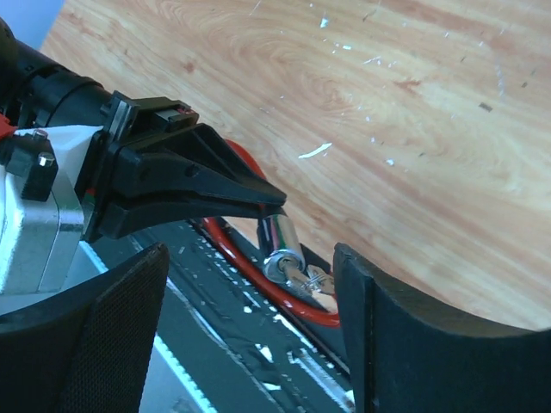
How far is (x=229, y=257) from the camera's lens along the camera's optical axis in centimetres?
38.2

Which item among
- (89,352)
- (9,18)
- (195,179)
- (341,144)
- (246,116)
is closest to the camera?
(89,352)

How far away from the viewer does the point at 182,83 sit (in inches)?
17.75

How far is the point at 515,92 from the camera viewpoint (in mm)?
289

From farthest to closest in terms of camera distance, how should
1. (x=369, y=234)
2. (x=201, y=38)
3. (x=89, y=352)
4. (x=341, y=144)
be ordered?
(x=201, y=38) → (x=341, y=144) → (x=369, y=234) → (x=89, y=352)

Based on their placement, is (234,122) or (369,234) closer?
(369,234)

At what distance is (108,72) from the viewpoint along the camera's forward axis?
0.521 metres

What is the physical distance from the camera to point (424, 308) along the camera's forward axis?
0.084 m

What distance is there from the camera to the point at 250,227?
1.229 feet

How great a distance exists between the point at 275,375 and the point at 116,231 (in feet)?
0.725

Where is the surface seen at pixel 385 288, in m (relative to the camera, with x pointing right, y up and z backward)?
(0.028, -0.021, -0.097)

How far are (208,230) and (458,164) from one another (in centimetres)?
24.7

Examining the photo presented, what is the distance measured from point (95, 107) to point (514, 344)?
8.55 inches

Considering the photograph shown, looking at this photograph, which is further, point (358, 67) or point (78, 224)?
point (358, 67)

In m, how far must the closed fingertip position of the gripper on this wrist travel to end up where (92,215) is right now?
0.092

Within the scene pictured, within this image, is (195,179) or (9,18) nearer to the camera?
(195,179)

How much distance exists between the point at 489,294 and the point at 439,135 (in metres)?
0.130

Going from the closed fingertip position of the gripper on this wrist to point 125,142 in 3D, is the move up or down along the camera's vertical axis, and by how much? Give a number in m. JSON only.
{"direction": "up", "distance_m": 0.050}

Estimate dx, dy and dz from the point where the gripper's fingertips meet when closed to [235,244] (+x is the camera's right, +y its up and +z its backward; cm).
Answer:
(-3.2, -2.1, -23.7)

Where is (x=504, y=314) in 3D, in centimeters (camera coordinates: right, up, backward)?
(16.5, -7.8, -26.9)

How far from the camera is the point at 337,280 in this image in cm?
13.5

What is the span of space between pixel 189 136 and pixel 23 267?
133mm

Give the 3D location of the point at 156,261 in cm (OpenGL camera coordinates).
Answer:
(-4.2, -1.9, -12.8)

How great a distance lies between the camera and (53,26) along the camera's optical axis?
612mm

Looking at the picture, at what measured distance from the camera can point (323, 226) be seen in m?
0.341

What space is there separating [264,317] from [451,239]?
0.178 m

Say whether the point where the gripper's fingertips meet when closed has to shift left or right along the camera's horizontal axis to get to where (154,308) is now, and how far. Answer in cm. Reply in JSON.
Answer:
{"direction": "left", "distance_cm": 3.2}
